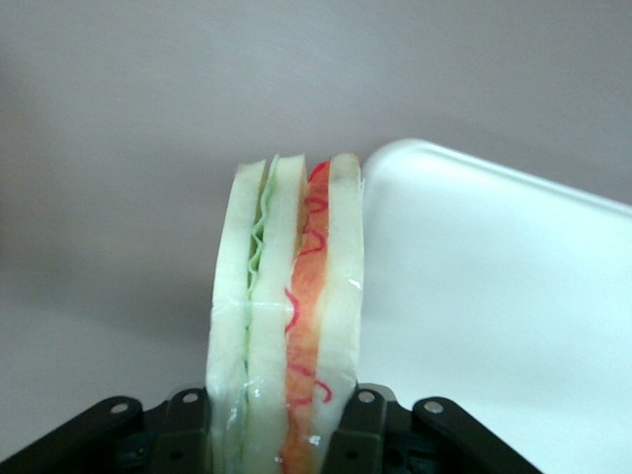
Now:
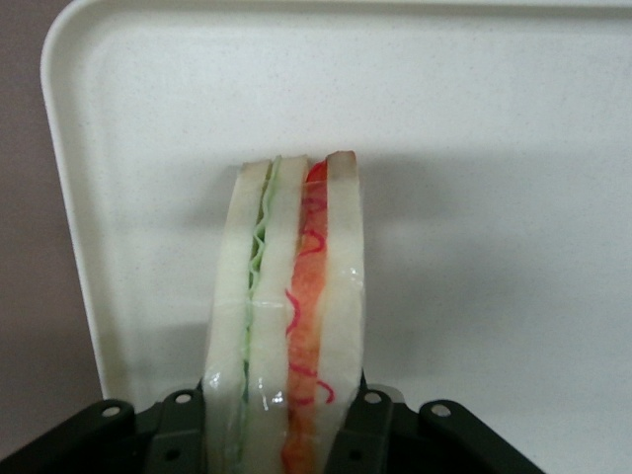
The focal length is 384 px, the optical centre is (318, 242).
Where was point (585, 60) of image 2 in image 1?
out of view
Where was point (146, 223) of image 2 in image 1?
[372, 258]
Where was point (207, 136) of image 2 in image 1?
[430, 221]
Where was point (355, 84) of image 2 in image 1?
[523, 217]
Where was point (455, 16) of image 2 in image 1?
[591, 198]
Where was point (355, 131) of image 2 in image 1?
[512, 242]
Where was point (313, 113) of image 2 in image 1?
[494, 225]
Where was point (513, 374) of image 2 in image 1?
[546, 407]
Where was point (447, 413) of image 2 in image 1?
on the gripper
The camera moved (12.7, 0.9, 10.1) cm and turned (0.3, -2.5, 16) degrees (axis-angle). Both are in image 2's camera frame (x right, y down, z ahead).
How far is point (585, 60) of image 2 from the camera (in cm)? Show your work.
Same point in image 1: out of view, so can't triangulate
Depth ≈ 15.5 cm
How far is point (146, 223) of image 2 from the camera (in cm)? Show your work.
Same point in image 1: (372, 258)
Lens distortion: small
Without the rotation = (372, 258) rotated by (-0.3, 2.5, -16) degrees = (392, 242)
Disparity in x = 392 - 146 = 246 px
Pixels from centre = 392 - 318 = 74 px
Depth = (focal length * move right - pixels from centre * move ahead) / disparity = (384 * 12.7 - 74 * 10.1) / 246 = (4876.8 - 747.4) / 246 = 4129.4 / 246 = 16.8 cm
